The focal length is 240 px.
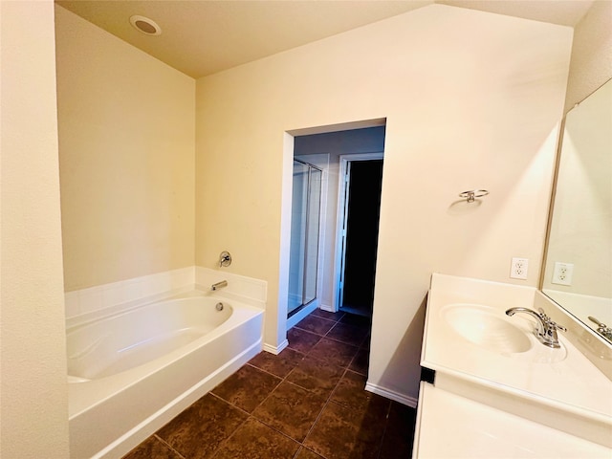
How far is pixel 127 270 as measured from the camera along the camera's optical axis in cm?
210

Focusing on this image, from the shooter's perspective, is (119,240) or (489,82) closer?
(489,82)

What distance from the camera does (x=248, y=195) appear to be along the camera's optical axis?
88.4 inches

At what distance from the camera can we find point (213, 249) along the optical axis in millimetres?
2502

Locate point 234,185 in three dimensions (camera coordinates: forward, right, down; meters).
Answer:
(2.31, -0.68, -0.42)

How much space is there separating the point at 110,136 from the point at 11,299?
1.74 m

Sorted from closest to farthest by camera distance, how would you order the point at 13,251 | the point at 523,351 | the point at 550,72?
the point at 13,251, the point at 523,351, the point at 550,72

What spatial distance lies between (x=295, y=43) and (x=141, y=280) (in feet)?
7.84

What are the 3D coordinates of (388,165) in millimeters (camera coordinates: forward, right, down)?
(1659, 565, -435)

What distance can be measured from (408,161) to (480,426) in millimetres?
1367

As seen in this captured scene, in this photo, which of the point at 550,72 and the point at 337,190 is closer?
the point at 550,72

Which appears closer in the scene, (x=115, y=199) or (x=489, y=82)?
(x=489, y=82)

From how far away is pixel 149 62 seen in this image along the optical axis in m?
2.09

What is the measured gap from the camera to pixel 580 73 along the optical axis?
3.79ft

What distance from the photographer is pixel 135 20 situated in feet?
5.53

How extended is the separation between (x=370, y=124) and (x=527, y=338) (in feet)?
5.00

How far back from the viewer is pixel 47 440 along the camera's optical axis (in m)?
0.72

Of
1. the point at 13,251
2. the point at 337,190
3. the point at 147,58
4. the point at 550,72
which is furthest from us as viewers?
the point at 337,190

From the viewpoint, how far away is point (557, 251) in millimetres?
1247

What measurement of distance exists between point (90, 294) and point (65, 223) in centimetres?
57

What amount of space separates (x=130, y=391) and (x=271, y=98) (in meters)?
2.21

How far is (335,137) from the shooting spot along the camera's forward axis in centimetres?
298

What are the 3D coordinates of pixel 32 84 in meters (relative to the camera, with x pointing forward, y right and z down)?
(0.64, -0.72, -0.38)
